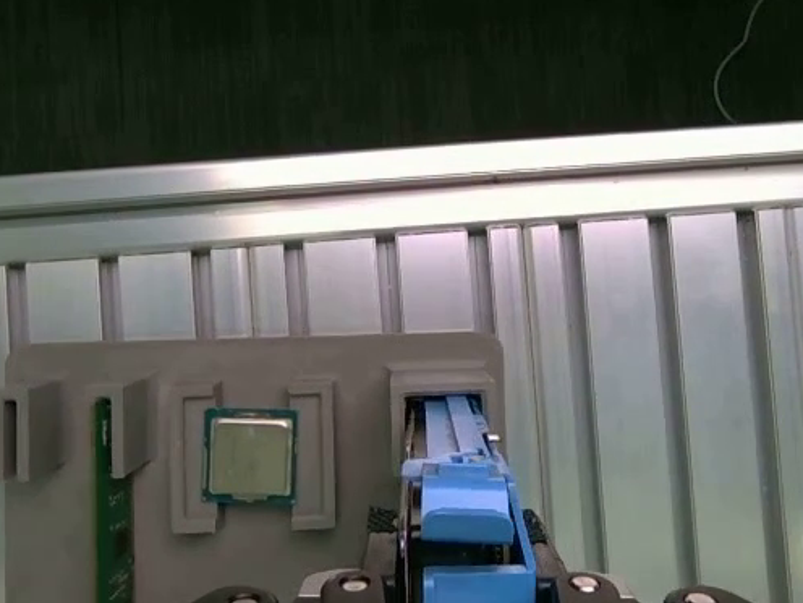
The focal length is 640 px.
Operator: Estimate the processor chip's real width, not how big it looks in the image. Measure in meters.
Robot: 0.035
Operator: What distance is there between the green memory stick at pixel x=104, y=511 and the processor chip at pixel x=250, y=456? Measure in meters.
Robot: 0.058
